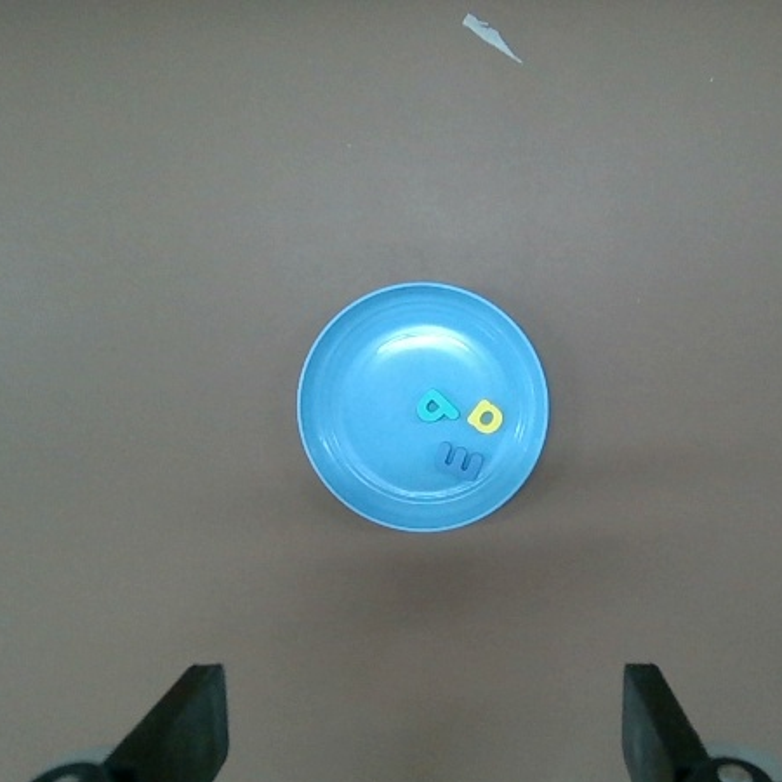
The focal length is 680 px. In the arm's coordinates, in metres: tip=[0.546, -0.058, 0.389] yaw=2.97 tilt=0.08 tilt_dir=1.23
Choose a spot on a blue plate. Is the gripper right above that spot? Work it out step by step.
Blue plate: pixel (371, 374)
Spot straight below the gripper: (463, 420)
Error right in the image ~ -0.074 m
Error up in the image ~ 0.039 m
Image right, in the arm's axes = (cos(yaw), sin(yaw)) = (cos(2.97), sin(2.97)) = (-0.985, 0.171)
Image up, in the arm's axes = (-sin(yaw), cos(yaw)) = (-0.171, -0.985)
Move = error right * image right + error up * image up = -0.074 * (-0.985, 0.171) + 0.039 * (-0.171, -0.985) = (0.066, -0.051) m
Target = tip + move = (0.546, -0.058) + (0.066, -0.051) = (0.612, -0.109) m
Distance to move = sqrt(0.066**2 + (-0.051)**2) = 0.083 m
Lined up (within 0.02 m)? 0.083 >= 0.02, so no
